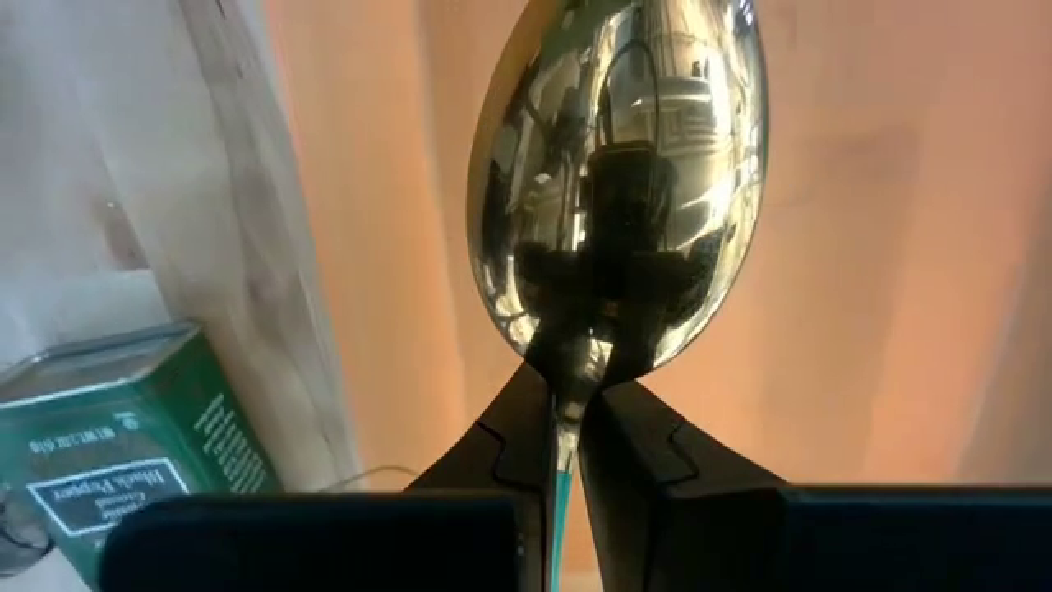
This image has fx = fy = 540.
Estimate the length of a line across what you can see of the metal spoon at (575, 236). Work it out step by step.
Actual span ~ 4.5 cm
Opposite edges: (469, 236), (750, 236)
Span in pixels = 750 - 469 = 281 px
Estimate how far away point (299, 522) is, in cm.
3.5
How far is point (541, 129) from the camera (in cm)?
7.7
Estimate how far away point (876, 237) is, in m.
0.15
